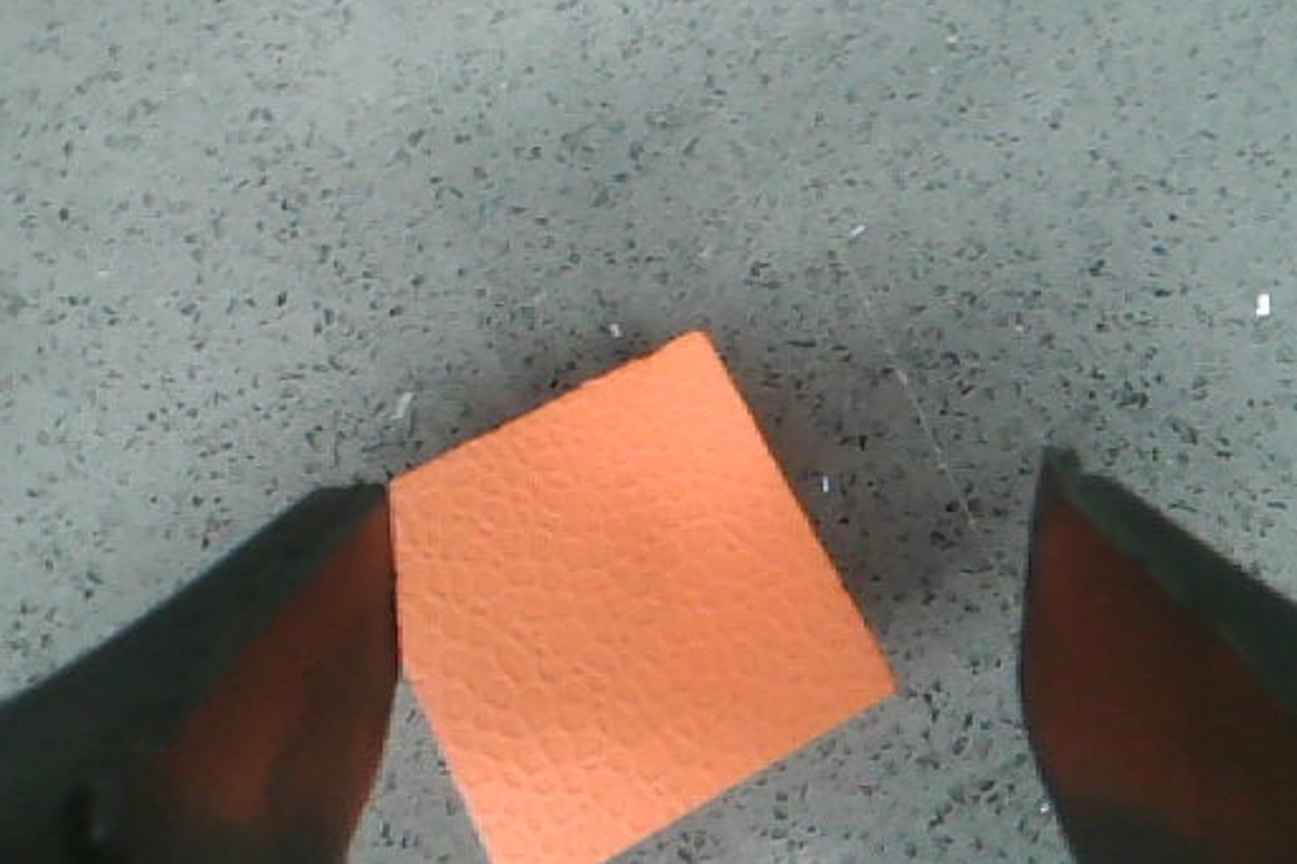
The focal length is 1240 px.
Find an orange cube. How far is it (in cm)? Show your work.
Pixel: (632, 619)
Edge pixels: (426, 711), (799, 506)
Span in pixels = √((799 − 426)² + (711 − 506)²) = 426 px
True span ≈ 5.8 cm
Depth = focal length × true span ÷ span in pixels = 1240 × 5.8 ÷ 426 = 16.9 cm
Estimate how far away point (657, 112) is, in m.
0.26
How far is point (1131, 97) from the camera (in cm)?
27.4
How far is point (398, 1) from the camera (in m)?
0.27
